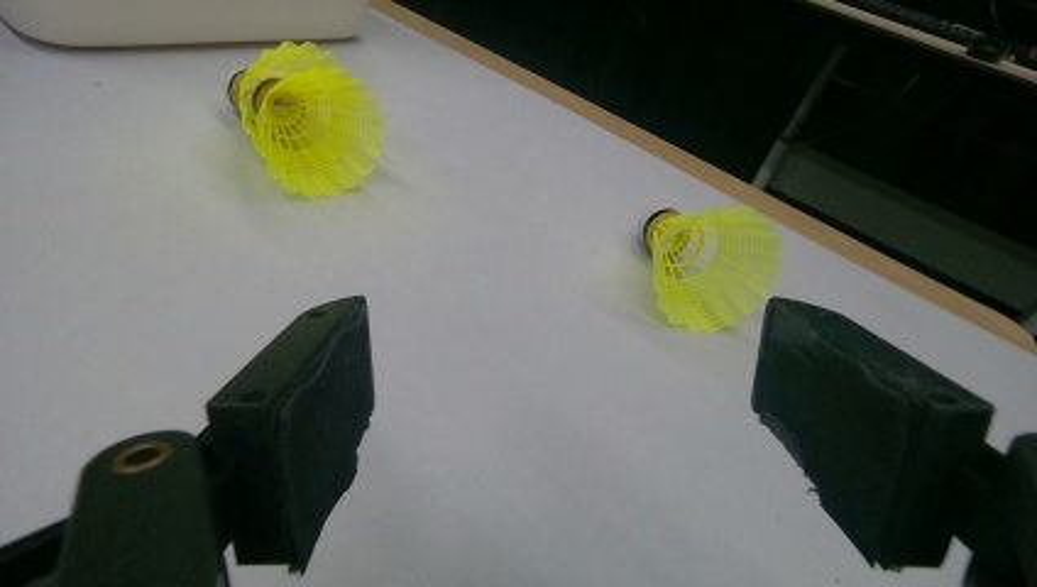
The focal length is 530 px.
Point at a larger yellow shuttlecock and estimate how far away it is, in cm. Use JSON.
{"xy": [304, 116], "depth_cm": 29.0}
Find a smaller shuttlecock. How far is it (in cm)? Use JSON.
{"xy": [712, 267], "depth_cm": 28.2}
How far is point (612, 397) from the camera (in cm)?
21.7
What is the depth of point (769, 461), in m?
0.211
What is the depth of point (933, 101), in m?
1.302
